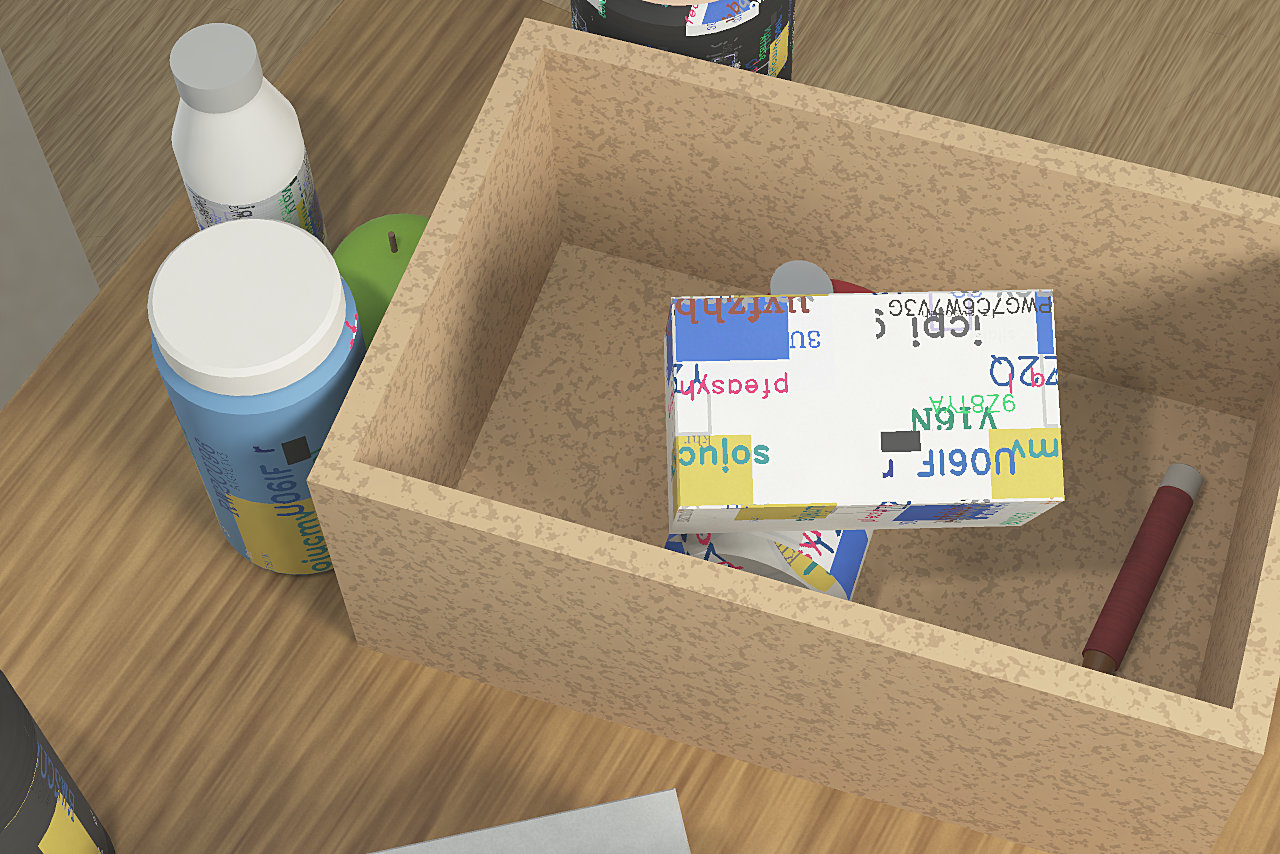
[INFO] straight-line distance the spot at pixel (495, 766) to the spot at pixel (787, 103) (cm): 25
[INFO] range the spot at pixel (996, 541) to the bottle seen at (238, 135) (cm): 31
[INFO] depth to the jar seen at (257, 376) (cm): 69
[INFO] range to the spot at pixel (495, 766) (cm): 77
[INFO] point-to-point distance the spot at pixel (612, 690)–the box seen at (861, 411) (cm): 15
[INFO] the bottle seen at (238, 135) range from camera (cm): 77
